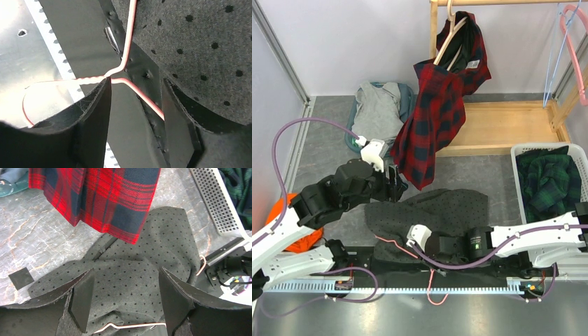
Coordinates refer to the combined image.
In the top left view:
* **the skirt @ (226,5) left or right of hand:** right
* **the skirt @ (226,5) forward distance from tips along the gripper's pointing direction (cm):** 1
